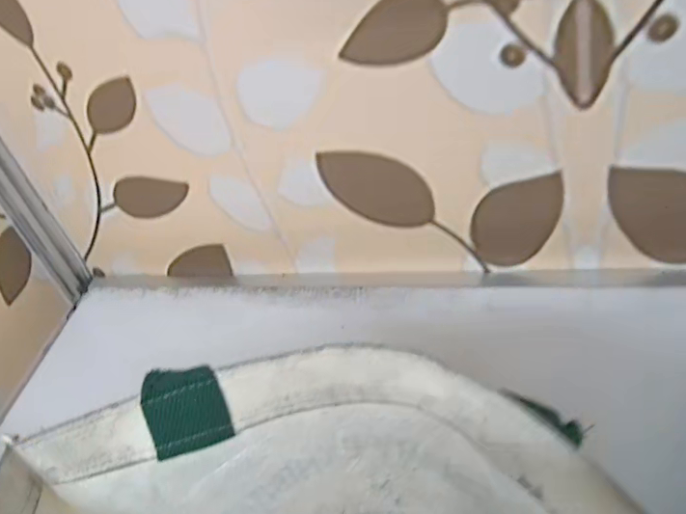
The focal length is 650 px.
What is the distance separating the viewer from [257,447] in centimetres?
29.7

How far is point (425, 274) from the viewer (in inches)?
25.06

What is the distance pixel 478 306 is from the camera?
60.5 cm

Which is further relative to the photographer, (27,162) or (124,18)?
(27,162)

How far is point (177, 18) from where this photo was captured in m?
0.53

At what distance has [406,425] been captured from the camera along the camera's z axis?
0.29 meters

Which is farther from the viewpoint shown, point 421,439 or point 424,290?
point 424,290

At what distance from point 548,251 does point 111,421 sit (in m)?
0.42

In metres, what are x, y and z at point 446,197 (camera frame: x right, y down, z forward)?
(0.079, -0.042, 0.580)

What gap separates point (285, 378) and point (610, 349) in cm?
33.6

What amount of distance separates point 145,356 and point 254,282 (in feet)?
0.46

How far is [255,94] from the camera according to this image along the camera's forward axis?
560mm

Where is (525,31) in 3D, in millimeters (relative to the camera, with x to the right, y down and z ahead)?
(113, -134, 487)

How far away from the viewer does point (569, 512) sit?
0.23m

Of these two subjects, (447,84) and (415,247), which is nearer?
(447,84)

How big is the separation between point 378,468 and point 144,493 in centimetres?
11.4

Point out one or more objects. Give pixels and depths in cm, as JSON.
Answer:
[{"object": "cream tote bag", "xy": [439, 493], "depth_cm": 30.4}]

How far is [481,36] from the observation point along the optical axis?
0.49 meters
